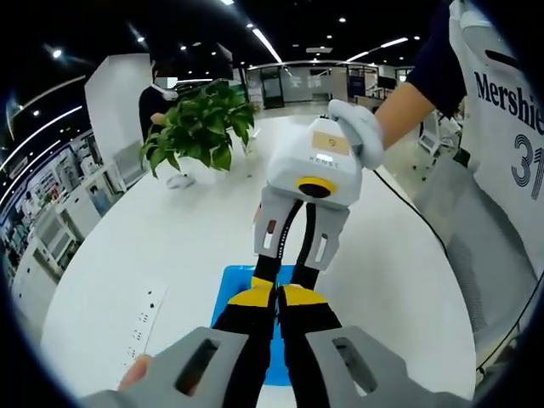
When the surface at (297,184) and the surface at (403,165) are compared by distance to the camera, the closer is the surface at (297,184).
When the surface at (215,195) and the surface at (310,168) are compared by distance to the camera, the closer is the surface at (310,168).
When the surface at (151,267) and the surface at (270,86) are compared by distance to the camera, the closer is the surface at (151,267).
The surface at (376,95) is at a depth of 163.2 inches.
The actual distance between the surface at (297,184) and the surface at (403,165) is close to 112.0 inches.
